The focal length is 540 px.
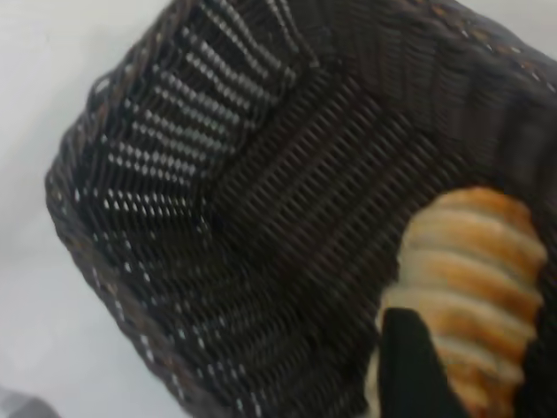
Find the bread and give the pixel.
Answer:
(472, 254)

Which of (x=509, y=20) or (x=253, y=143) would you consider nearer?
(x=509, y=20)

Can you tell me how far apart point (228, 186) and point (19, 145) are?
20.6 centimetres

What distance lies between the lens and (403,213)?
12.30 inches

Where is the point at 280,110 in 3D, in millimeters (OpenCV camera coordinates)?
(1, -67, 361)

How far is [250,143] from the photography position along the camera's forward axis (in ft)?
1.199

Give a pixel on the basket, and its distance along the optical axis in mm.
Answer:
(261,173), 358 mm

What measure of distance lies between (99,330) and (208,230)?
113 mm

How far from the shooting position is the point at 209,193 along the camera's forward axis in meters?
0.371

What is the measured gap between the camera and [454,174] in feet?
1.004

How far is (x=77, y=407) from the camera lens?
1.261 ft

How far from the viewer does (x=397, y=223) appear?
0.313 metres

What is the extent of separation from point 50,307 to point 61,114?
15.5 cm

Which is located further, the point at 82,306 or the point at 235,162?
the point at 82,306

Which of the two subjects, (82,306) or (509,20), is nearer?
(509,20)

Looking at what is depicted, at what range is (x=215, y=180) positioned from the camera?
1.216ft

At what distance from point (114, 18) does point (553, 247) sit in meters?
0.364

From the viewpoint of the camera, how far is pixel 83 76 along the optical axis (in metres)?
0.440

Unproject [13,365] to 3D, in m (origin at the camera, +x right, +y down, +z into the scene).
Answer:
(-0.205, 0.121, 0.416)
